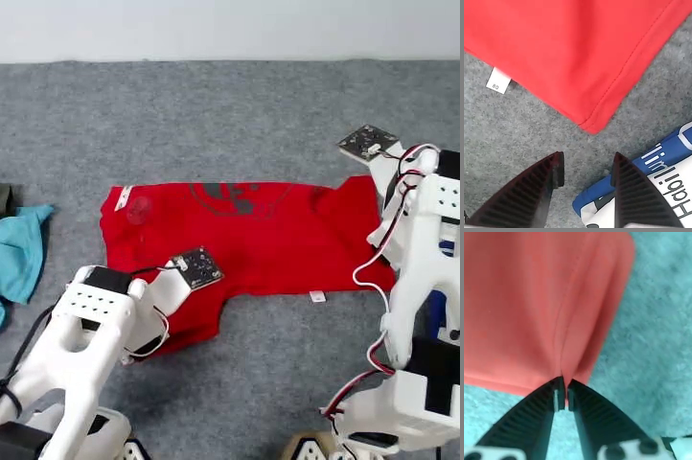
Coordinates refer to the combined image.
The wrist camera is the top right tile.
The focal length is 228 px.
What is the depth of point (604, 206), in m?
0.199
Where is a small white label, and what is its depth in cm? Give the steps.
Location: (497, 81)
Edge pixels: (494, 90), (503, 72)
Span in the image = √((503 - 494)² + (90 - 72)²) = 20 px
Real span ≈ 1.6 cm
Depth = focal length × real span / span in the image = 228 × 1.6 / 20 = 18.2 cm
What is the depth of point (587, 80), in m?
0.181
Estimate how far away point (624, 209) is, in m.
0.088
